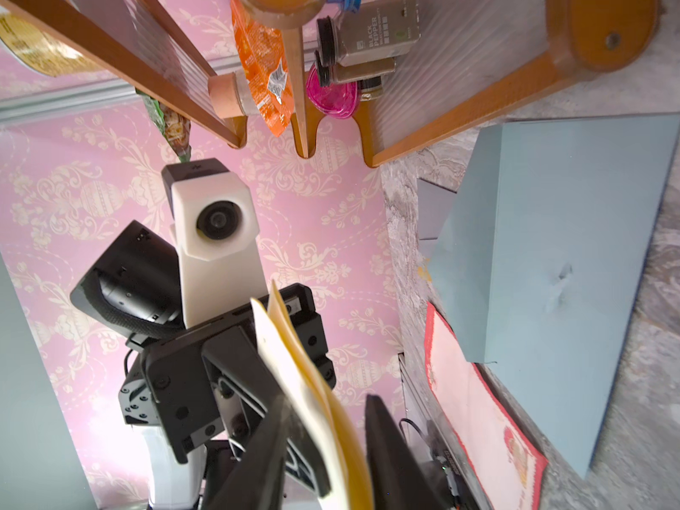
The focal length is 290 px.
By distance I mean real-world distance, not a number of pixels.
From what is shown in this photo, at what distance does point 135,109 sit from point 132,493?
39.64 inches

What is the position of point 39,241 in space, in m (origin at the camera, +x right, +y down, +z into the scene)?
(-0.744, -0.031, 0.663)

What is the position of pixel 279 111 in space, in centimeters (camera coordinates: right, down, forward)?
(-7.0, -15.2, 31.8)

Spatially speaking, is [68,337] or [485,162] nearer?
[485,162]

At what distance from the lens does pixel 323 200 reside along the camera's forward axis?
2.331 ft

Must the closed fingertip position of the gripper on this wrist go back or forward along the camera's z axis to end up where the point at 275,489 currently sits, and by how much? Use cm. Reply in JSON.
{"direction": "back", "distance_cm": 2.0}

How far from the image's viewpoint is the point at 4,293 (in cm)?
67.8

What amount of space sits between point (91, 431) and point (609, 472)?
110.3cm

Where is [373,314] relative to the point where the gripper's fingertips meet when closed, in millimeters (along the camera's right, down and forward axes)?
(94, 99, 687)

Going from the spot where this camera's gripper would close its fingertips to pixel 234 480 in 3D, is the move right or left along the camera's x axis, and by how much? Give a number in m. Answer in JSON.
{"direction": "left", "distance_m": 0.018}

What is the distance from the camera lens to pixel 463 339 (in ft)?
1.003

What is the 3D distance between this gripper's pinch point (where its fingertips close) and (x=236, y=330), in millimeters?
75

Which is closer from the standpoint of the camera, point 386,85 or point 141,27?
point 141,27

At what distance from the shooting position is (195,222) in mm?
125

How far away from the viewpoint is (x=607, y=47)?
0.128 metres

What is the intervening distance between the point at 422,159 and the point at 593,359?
0.935 ft

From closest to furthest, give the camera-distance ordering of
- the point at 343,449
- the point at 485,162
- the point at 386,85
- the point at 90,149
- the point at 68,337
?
the point at 343,449 → the point at 485,162 → the point at 386,85 → the point at 90,149 → the point at 68,337

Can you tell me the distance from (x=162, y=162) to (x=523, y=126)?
723 mm

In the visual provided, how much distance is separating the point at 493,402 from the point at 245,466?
335 millimetres

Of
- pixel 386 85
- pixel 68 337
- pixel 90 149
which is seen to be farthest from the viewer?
pixel 68 337

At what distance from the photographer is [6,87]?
53.6cm

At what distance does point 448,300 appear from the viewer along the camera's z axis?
288 millimetres

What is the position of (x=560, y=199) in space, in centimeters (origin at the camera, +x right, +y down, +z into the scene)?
(14.4, -3.4, 19.5)

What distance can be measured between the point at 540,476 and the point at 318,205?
1.916ft

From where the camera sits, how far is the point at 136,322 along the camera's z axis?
202 millimetres

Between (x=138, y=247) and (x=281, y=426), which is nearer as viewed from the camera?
(x=281, y=426)

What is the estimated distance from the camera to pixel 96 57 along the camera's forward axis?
184 mm
